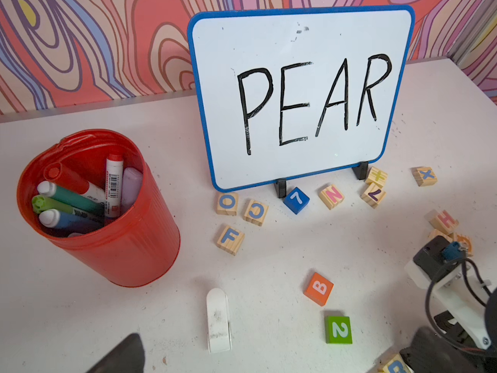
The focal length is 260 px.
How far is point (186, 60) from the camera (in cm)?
49.0
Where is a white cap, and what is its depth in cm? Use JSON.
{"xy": [219, 323], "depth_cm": 28.8}
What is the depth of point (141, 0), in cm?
39.7
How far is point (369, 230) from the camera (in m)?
0.41
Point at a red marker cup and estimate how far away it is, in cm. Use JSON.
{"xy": [122, 252], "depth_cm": 24.0}
